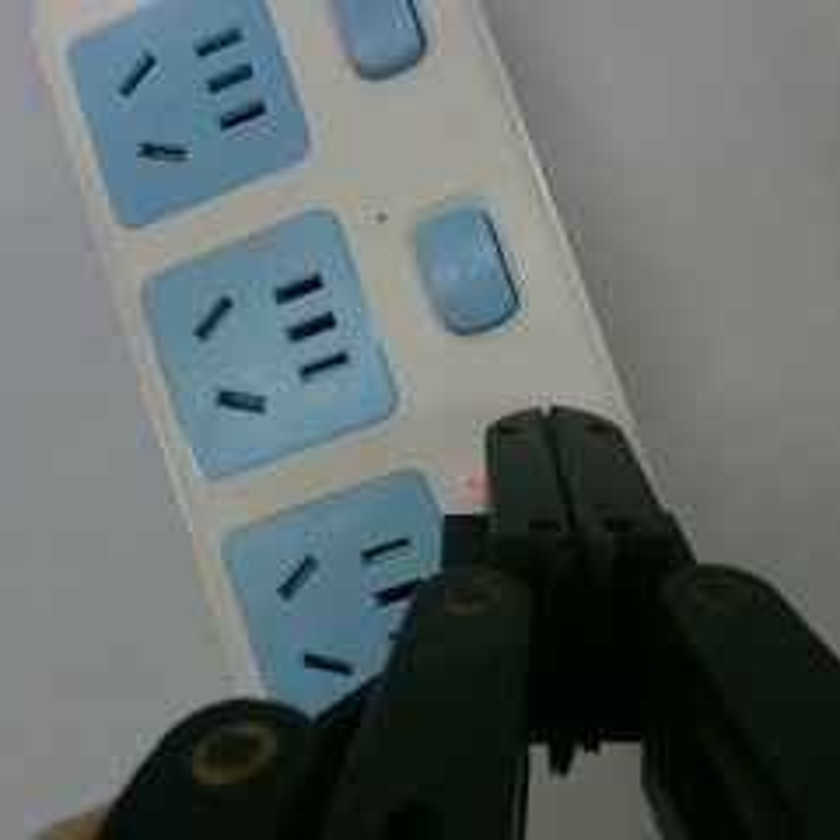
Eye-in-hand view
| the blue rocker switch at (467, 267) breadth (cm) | 1.1 |
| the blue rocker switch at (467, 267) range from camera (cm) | 11.3 |
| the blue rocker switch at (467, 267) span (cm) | 1.9 |
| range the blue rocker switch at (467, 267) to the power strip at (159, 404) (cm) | 5.4 |
